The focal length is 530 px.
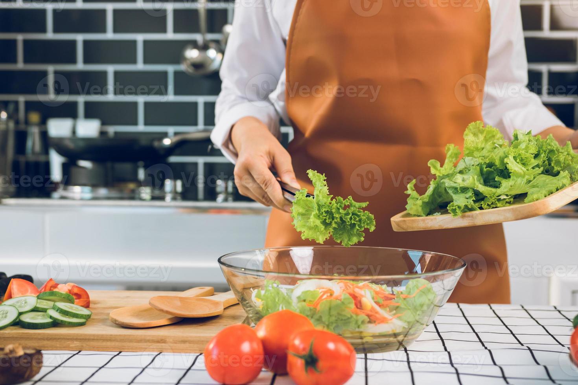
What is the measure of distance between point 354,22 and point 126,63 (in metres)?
1.49

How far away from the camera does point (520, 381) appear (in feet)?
1.85

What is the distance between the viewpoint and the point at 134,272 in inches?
65.3

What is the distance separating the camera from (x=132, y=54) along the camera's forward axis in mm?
2291

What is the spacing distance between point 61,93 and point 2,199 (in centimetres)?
72

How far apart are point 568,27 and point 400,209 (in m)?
1.50

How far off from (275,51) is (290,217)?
396 millimetres

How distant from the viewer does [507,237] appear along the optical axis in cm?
164

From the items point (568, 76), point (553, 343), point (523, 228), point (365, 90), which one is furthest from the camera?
point (568, 76)

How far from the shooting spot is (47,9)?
2299 mm

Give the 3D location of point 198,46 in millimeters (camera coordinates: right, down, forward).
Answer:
(-376, -608, 2213)

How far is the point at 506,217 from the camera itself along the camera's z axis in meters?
0.80

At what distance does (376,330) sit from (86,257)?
1.28m

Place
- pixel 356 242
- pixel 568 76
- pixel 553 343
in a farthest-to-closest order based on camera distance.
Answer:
pixel 568 76 → pixel 356 242 → pixel 553 343

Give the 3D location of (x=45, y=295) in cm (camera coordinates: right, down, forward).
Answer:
(-36, 15, 79)

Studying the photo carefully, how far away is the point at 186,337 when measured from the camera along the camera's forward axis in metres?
0.70

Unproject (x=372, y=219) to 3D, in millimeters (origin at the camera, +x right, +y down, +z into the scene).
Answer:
(133, 42, 844)

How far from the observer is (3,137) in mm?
2139

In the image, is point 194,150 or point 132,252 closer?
point 132,252

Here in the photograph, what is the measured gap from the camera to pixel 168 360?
2.09 feet

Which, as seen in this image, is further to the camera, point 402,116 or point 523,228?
point 523,228

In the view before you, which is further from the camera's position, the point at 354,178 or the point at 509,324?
the point at 354,178

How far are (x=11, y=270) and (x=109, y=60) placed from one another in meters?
1.02
